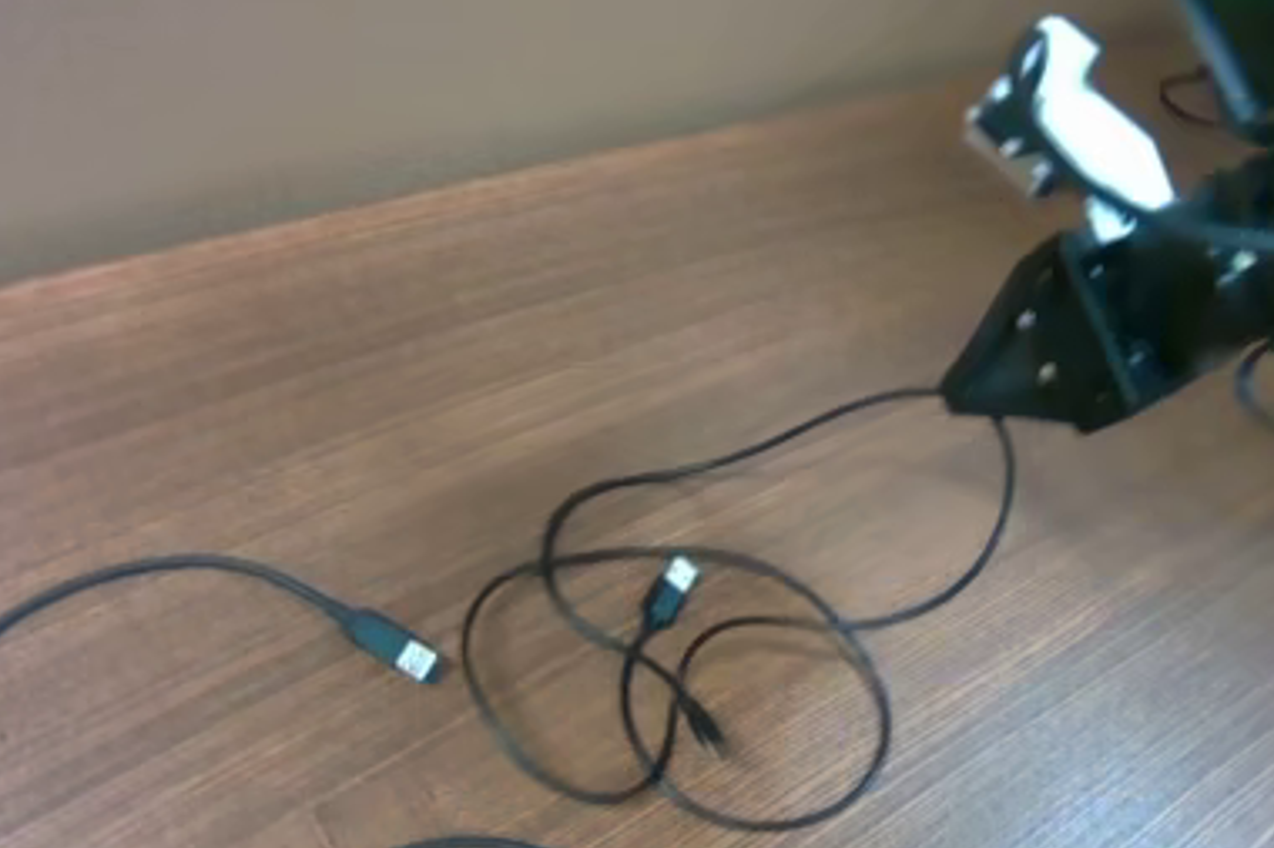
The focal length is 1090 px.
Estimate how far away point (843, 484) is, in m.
0.537
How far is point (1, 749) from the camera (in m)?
0.363
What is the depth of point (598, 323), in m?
0.553
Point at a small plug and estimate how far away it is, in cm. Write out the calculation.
Position in the image: (377, 635)
Edge pixels: (350, 617), (437, 674)
Span in pixels = sqrt((437 - 350)^2 + (674 - 617)^2) = 104 px
True span: about 4.1 cm
Depth = focal length * true span / span in pixels = 1090 * 4.1 / 104 = 43.0 cm
